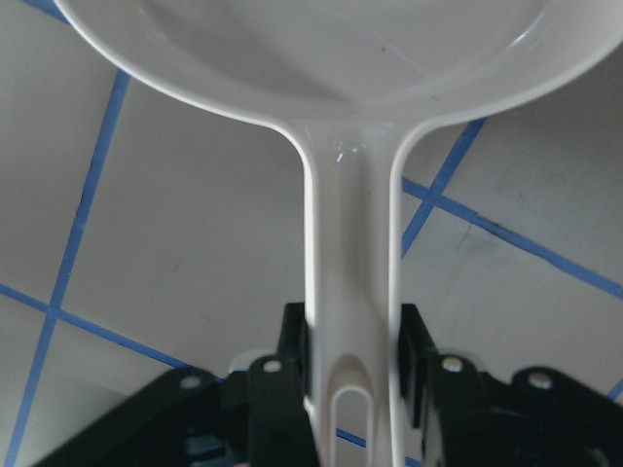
closest between the spot at (222, 446) and the spot at (385, 261) = spot at (222, 446)
the spot at (15, 53)/the spot at (163, 55) farther from lens = spot at (15, 53)
the spot at (540, 133) z-depth (cm) = 32.1
the spot at (528, 451) depth estimate (cm) = 10.2
estimated 3D distance, the spot at (222, 446) to the spot at (528, 451) (cm) = 7.0
the spot at (107, 171) depth estimate (cm) = 34.2
